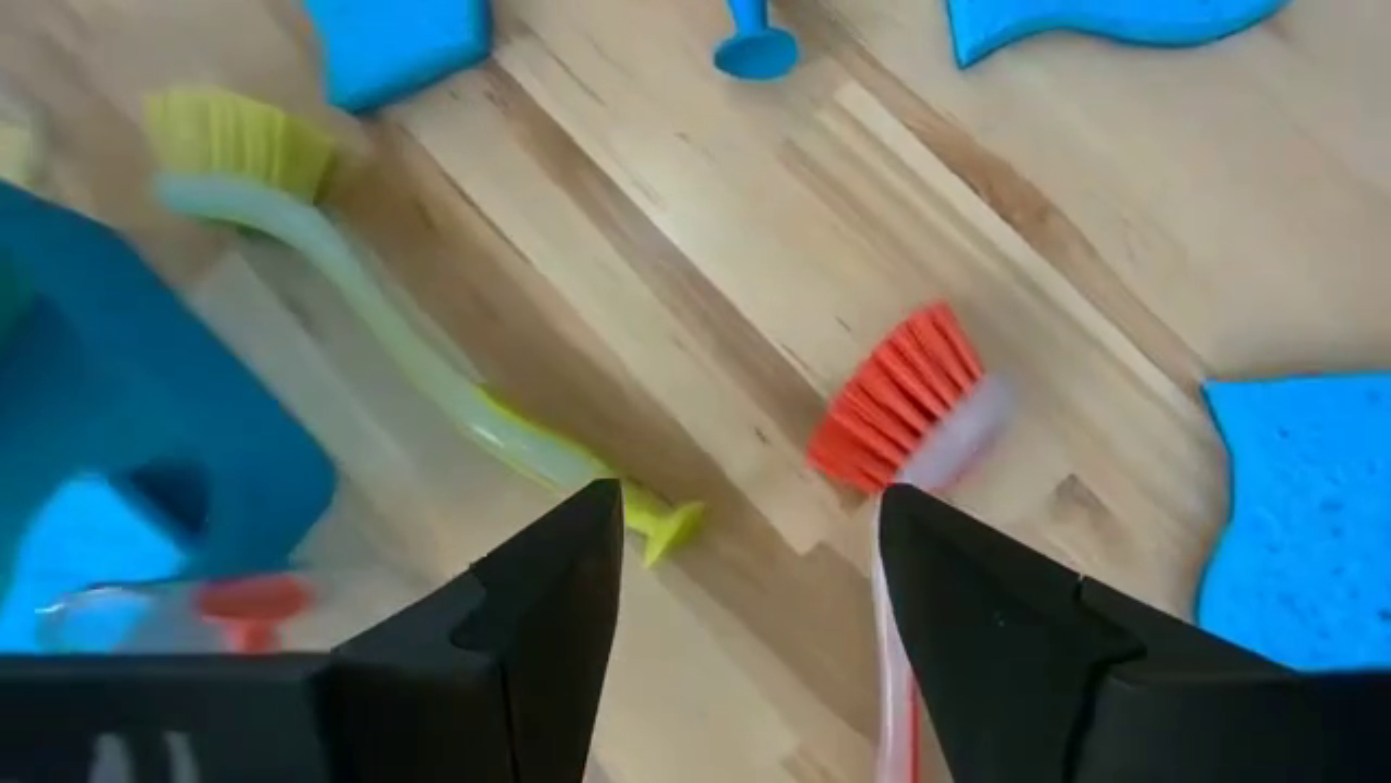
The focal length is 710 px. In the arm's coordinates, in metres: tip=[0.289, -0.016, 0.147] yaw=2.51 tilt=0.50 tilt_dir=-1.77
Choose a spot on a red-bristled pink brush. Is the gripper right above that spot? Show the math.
Red-bristled pink brush: pixel (903, 409)
Going straight down, the gripper lands at: (823, 493)
Error right in the image ≈ 0.027 m
Error up in the image ≈ 0.027 m
Image right, in the arm's axes = (cos(yaw), sin(yaw)) = (cos(2.51), sin(2.51)) = (-0.807, 0.590)
Image up, in the arm's axes = (-sin(yaw), cos(yaw)) = (-0.590, -0.807)
Move = error right × image right + error up × image up = 0.027 × (-0.807, 0.590) + 0.027 × (-0.590, -0.807) = (-0.038, -0.006) m
Target = tip + move = (0.289, -0.016) + (-0.038, -0.006) = (0.251, -0.022) m
Distance to move = √((-0.038)² + (-0.006)²) = 0.038 m
Lined up (within 0.02 m)? 0.038 ≥ 0.02, so no
